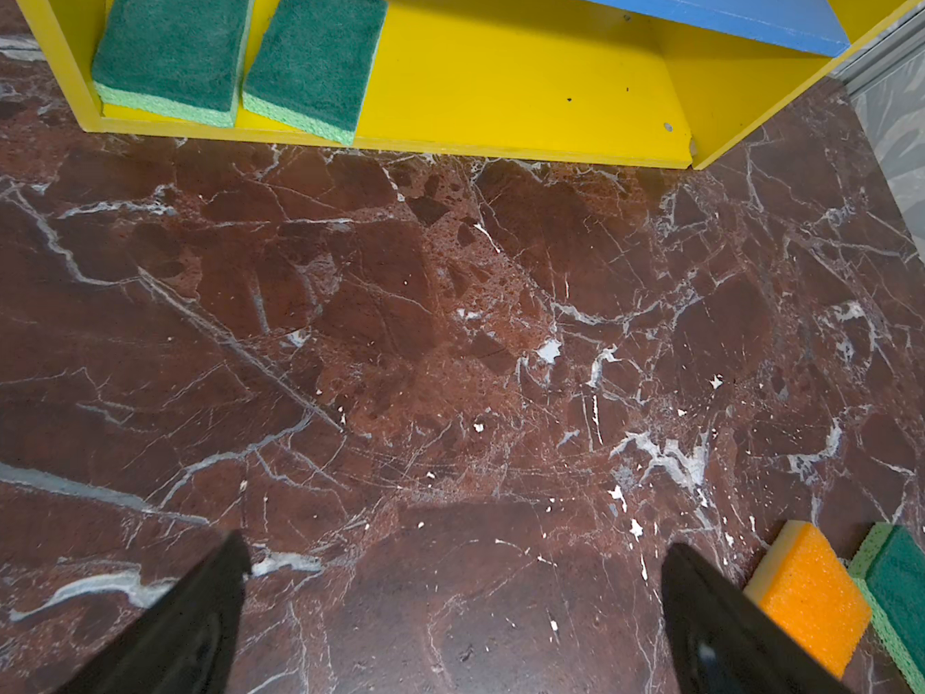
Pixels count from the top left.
Which one, the orange sponge at 805,591 or the green sponge at 168,64, is not the leftmost of the two?
the orange sponge
Claim one: the green sponge at 168,64 sits left of the orange sponge at 805,591. Claim two: the green sponge at 168,64 sits right of the orange sponge at 805,591. Which claim is true, the first claim or the second claim?
the first claim
